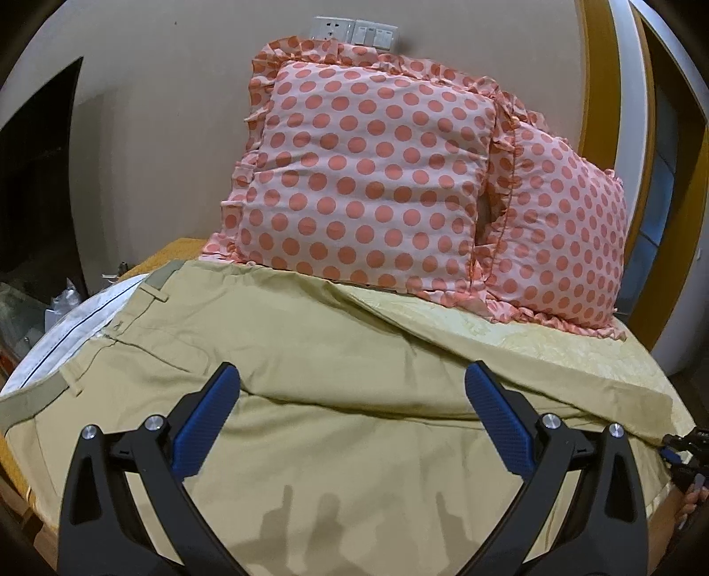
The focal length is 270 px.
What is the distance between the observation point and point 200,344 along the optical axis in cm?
24.4

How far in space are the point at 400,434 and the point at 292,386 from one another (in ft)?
0.338

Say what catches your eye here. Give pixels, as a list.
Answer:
- white striped cloth (66, 328)

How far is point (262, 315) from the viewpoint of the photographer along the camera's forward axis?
1.077ft

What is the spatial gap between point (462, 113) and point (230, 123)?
44.9cm

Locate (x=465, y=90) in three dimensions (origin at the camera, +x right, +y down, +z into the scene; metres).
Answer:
(0.217, -0.387, 0.389)

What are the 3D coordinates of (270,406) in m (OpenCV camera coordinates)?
(-0.070, 0.098, 0.206)

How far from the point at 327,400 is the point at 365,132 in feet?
1.246

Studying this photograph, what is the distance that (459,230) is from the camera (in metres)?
0.428

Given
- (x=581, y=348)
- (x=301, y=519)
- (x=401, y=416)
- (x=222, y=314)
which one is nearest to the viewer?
(x=301, y=519)

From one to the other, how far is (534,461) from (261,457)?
0.608 ft

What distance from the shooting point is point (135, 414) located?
0.158 m

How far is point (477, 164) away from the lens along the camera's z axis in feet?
1.332

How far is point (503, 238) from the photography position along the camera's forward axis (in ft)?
1.520

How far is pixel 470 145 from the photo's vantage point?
0.394 metres

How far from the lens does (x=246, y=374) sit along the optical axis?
0.222 metres

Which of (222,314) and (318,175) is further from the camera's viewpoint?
(318,175)

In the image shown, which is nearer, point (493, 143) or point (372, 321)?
point (372, 321)
